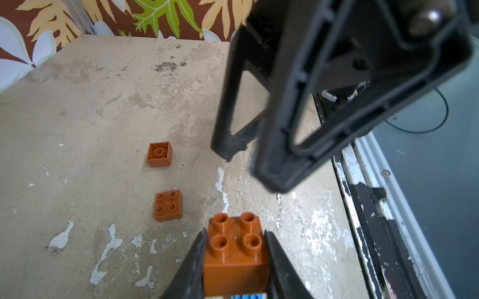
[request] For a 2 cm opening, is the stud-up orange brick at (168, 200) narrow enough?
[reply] no
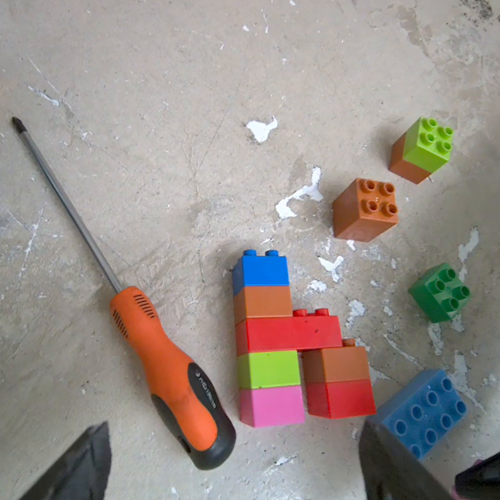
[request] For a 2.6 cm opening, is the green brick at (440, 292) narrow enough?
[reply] no
